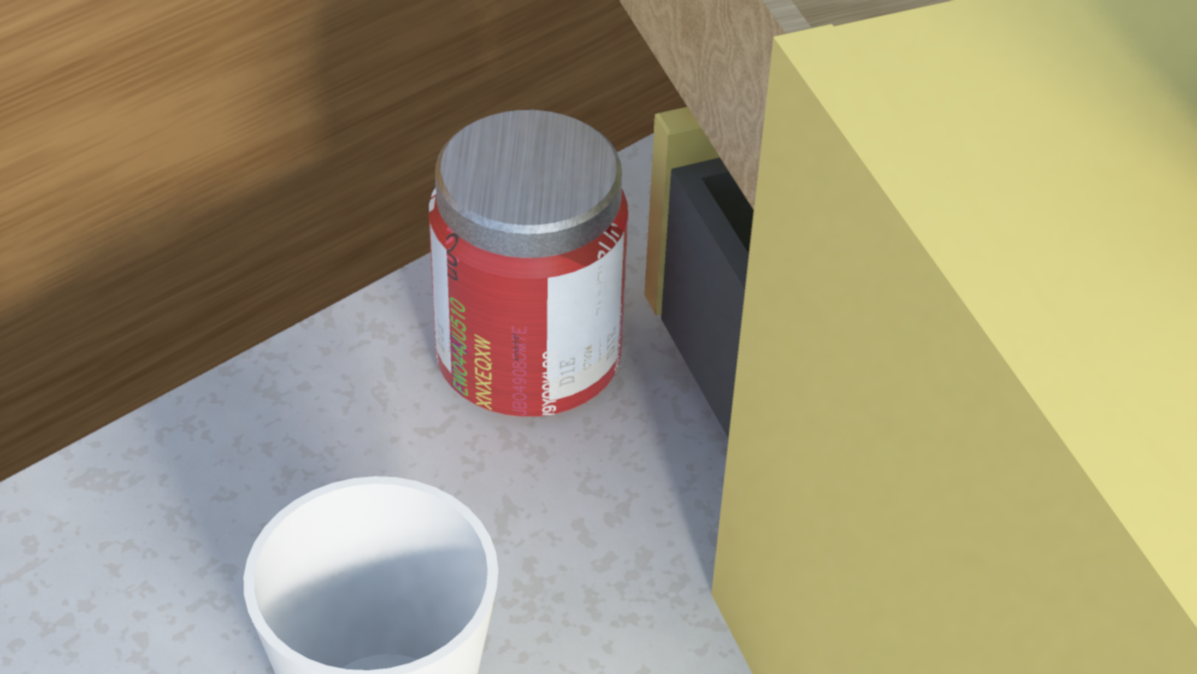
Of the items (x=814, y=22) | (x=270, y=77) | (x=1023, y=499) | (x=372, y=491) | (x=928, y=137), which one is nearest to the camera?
(x=1023, y=499)

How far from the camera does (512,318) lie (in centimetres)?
68.0

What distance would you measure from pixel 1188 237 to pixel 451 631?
0.276 m

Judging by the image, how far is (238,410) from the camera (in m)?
0.723

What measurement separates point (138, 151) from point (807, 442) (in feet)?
1.399

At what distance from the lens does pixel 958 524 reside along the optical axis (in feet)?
1.529

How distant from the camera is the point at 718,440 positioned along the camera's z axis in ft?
2.358

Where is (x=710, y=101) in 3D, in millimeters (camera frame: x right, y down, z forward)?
(36, -76, 632)

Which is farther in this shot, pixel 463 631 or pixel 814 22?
pixel 814 22

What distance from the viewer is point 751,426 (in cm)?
59.0

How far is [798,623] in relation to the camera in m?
0.592

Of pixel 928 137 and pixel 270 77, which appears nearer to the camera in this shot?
pixel 928 137

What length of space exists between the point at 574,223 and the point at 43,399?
0.365 metres

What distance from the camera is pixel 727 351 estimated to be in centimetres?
67.6

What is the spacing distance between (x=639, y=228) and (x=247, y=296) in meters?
0.257

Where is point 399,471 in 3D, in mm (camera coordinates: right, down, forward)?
(-71, 48, 704)

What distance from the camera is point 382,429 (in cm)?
71.8

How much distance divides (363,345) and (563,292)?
0.108 m

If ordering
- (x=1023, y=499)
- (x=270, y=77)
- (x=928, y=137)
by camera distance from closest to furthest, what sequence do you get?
(x=1023, y=499) < (x=928, y=137) < (x=270, y=77)

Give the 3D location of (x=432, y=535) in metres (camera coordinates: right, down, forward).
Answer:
(-0.051, 0.061, 0.607)

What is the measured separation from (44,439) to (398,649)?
0.353 metres

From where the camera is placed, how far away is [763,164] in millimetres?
529
